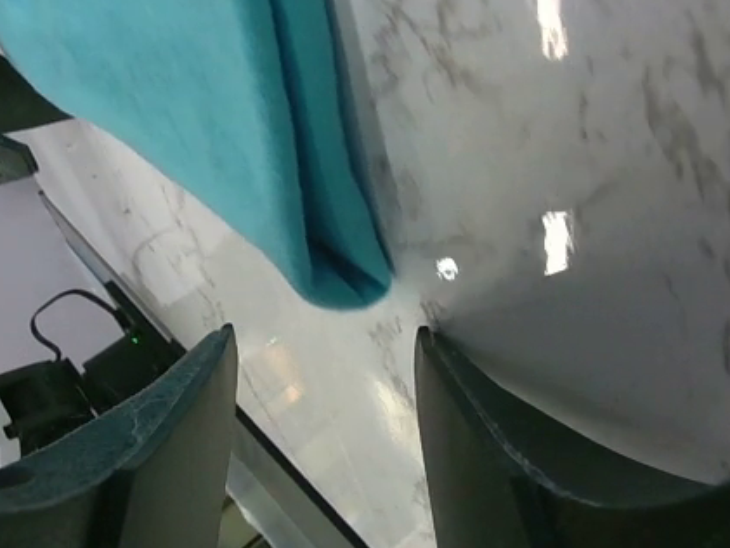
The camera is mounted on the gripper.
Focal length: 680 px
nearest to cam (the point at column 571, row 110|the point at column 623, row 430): the point at column 571, row 110
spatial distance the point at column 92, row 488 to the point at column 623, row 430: 8 cm
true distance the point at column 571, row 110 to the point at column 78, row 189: 47 cm
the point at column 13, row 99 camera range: 31 cm
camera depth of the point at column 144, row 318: 60 cm
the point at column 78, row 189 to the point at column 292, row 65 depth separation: 37 cm
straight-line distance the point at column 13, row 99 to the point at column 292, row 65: 25 cm
